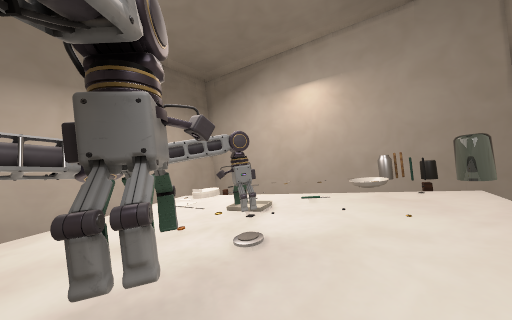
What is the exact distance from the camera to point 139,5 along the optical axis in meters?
0.17

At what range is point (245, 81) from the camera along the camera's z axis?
128.98 inches

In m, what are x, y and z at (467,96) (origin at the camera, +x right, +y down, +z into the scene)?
(2.182, -0.655, 2.018)

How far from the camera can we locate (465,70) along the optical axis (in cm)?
201.6

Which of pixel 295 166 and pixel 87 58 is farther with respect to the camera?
pixel 295 166

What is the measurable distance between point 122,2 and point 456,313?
581 millimetres

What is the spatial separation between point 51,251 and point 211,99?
10.515 feet

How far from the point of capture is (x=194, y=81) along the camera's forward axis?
3479 millimetres

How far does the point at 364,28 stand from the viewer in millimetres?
2425

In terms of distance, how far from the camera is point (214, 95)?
3606mm

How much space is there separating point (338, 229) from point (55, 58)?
280.4 centimetres

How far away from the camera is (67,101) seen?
75.97 inches

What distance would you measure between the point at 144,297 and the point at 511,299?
2.293 ft

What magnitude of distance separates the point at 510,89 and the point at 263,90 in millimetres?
2671

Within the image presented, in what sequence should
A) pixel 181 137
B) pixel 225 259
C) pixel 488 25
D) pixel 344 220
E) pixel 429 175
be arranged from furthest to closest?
pixel 181 137, pixel 488 25, pixel 429 175, pixel 344 220, pixel 225 259

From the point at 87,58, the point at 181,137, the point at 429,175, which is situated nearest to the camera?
the point at 87,58

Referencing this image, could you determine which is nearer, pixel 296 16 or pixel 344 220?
pixel 344 220

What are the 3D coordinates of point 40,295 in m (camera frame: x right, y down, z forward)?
(-0.551, 0.346, 0.500)

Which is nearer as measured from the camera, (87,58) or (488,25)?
(87,58)

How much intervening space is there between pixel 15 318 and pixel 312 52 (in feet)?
10.62

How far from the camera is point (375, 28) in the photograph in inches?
93.31

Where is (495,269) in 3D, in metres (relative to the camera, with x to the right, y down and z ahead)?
(0.500, 0.228, 0.408)

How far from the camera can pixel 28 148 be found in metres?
0.41
